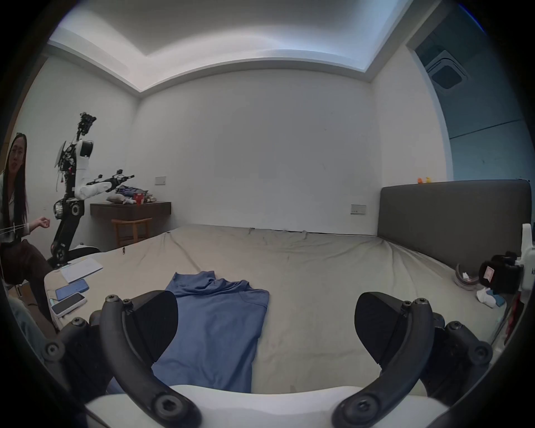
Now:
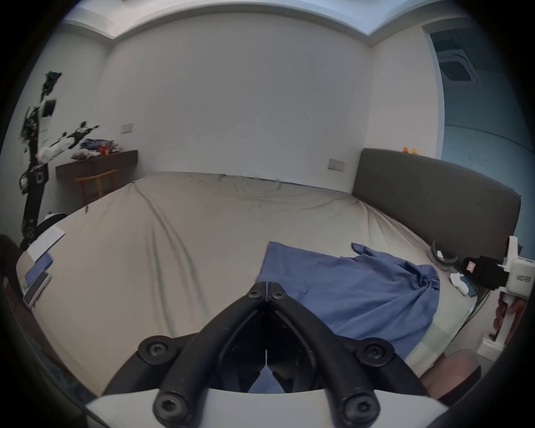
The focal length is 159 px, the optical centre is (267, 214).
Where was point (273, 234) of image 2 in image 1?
[301, 282]
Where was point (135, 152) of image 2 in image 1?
[169, 204]
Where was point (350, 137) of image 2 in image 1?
[368, 180]
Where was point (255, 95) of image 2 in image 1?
[276, 152]
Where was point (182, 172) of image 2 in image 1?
[214, 226]
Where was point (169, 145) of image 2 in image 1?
[201, 200]
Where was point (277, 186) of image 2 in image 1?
[303, 237]
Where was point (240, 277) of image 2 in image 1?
[272, 319]
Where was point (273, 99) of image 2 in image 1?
[293, 154]
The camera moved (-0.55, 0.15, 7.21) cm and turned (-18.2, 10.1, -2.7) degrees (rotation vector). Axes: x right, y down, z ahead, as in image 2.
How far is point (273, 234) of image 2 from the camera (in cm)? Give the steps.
Match in image 1: (301, 282)
Lens distortion: small
Corrected for the turn = (301, 282) rotated by (18.2, -10.1, 2.7) degrees = (269, 228)
Disparity in y = 228 − 234 = -6 px, too small to triangulate
Depth ≈ 56.0 cm
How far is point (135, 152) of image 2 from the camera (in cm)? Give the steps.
Match in image 1: (169, 204)
Lens distortion: too large to triangulate
Depth ≈ 115.0 cm
